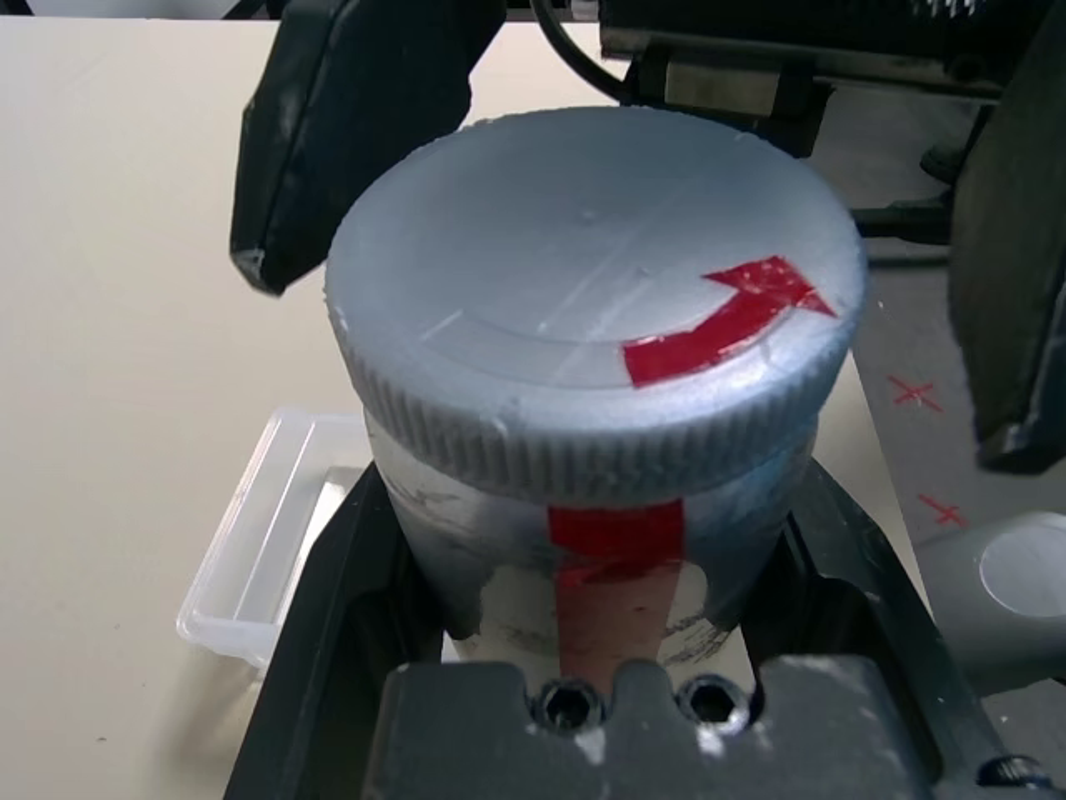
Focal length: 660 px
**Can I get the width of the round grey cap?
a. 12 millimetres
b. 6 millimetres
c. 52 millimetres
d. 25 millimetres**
c

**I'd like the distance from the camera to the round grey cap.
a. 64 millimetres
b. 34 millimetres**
a

